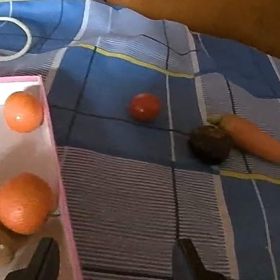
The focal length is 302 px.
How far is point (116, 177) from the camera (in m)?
0.237
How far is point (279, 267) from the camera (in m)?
0.196
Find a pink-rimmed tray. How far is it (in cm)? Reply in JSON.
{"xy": [71, 241], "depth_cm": 16.1}
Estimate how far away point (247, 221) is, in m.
0.224
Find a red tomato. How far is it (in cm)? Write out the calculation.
Location: (145, 107)
Edge pixels: (130, 102), (159, 113)
Apparent span = sqrt((159 - 130)**2 + (113 - 102)**2) = 31 px
Real span ~ 3.0 cm
Depth = focal length * real span / apparent span = 302 * 3.0 / 31 = 29.2 cm
